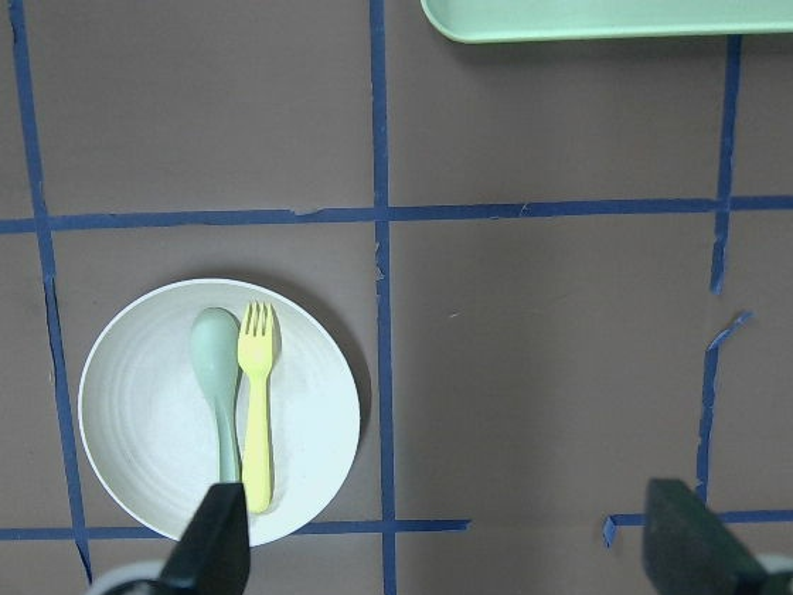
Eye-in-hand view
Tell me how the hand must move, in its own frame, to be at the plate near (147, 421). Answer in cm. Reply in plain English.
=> Move 20.3 cm left, 9.1 cm down and 31.6 cm forward.
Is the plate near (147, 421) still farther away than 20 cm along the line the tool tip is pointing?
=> yes
